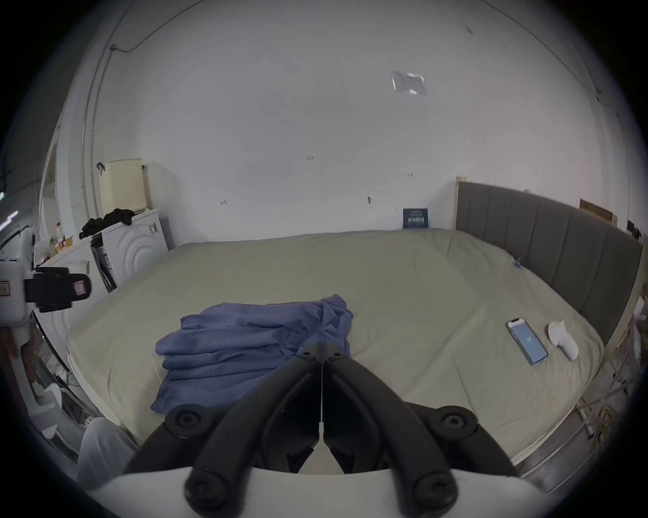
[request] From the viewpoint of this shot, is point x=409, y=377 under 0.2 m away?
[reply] No
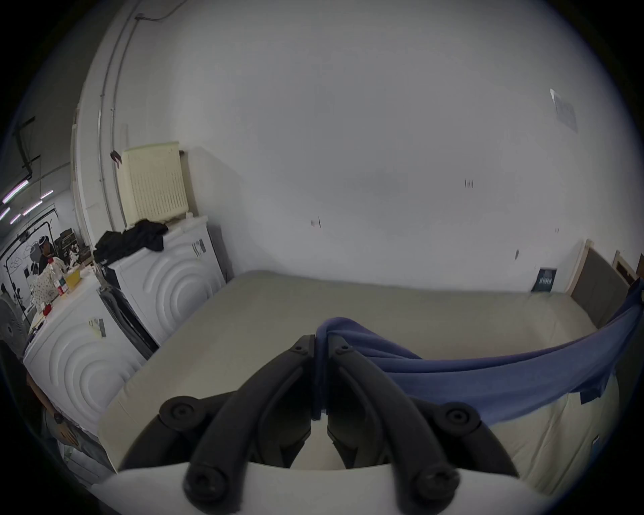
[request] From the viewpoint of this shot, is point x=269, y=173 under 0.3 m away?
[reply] No
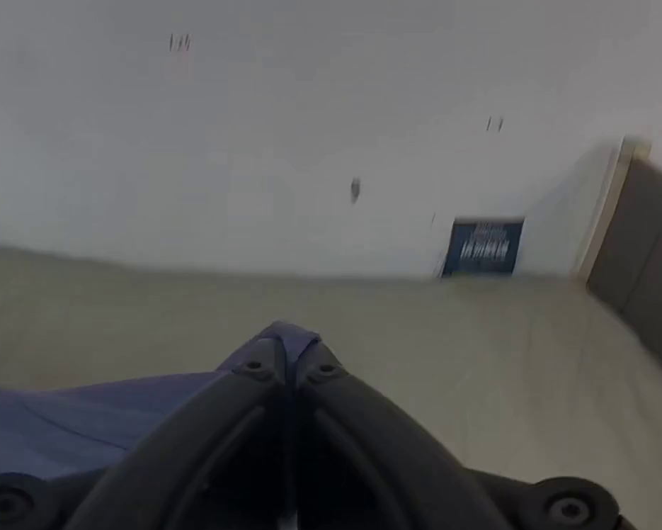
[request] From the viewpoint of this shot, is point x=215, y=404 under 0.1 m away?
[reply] Yes
